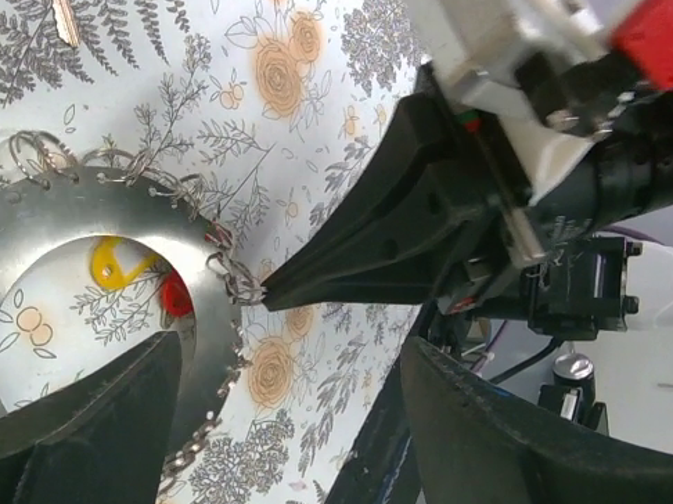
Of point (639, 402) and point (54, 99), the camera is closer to point (54, 99).
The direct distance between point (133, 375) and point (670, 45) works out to 0.139 metres.
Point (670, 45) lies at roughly 0.131 metres from the camera.
